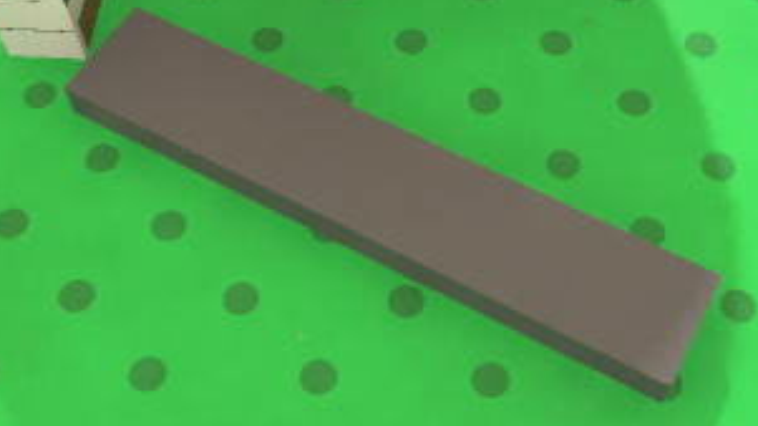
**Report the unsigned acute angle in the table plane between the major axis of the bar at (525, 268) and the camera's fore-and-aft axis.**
Roughly 58°

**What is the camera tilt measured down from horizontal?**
Roughly 59°

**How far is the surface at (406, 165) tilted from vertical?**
Roughly 90°

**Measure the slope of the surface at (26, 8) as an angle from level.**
Roughly 90°

